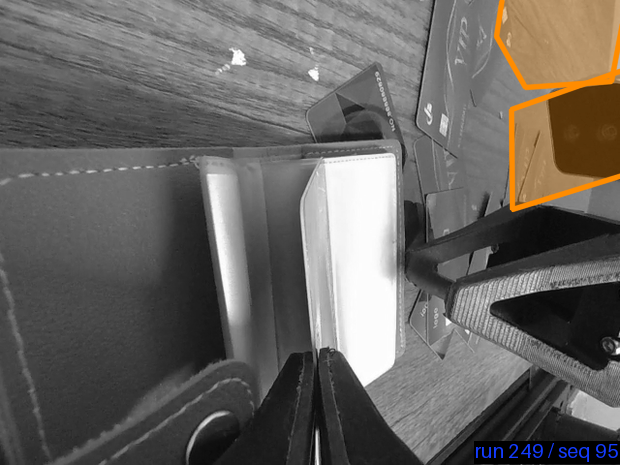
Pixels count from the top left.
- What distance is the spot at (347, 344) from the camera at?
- 0.146m
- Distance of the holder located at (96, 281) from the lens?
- 0.079m
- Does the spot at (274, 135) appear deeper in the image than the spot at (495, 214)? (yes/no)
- no
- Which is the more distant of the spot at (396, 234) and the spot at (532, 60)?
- the spot at (532, 60)
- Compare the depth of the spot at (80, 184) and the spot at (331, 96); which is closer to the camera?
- the spot at (80, 184)
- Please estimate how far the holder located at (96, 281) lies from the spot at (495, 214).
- 0.181m
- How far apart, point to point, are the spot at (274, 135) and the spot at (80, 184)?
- 0.066m
